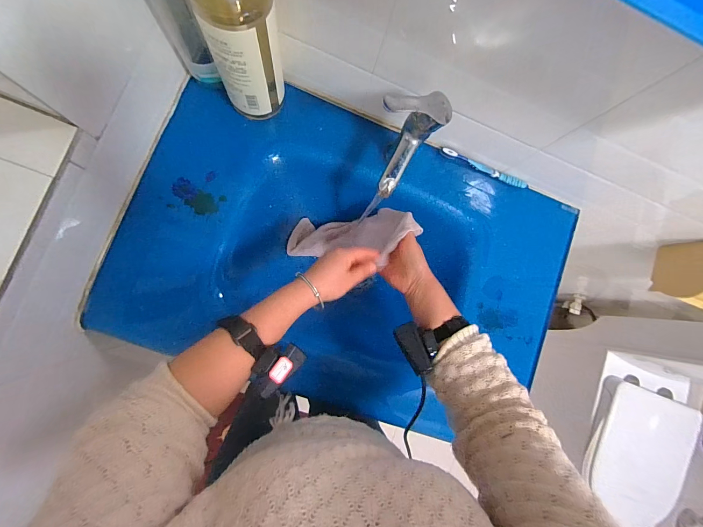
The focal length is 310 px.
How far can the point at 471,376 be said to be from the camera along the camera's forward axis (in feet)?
1.258

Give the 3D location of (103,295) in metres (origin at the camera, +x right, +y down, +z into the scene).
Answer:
(-0.406, 0.052, 0.505)

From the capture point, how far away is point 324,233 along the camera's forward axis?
660 millimetres

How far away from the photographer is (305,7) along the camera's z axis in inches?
16.07

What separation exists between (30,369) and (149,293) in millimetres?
174

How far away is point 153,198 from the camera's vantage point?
518mm

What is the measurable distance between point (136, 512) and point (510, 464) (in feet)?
1.026

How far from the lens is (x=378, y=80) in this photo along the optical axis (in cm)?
48.6

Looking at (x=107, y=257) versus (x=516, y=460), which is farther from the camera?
(x=107, y=257)

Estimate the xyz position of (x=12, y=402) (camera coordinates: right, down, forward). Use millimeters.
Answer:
(-473, 194, 431)

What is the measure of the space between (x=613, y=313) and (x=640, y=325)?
0.636 metres

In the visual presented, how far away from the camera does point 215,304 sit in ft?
1.812

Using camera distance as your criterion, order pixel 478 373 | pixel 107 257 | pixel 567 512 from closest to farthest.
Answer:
1. pixel 567 512
2. pixel 478 373
3. pixel 107 257

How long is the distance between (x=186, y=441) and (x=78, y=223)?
35.2 cm

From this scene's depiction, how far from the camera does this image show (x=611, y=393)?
1.020 metres

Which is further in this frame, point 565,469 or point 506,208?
point 506,208

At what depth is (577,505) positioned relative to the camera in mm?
250

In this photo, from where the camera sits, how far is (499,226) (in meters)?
0.615

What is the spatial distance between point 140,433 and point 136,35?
1.549 feet

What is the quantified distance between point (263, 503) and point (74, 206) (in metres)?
0.439

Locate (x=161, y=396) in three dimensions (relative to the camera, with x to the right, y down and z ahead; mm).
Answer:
(-179, 125, 290)

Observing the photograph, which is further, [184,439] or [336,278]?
[336,278]

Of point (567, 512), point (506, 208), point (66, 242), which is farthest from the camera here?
point (506, 208)
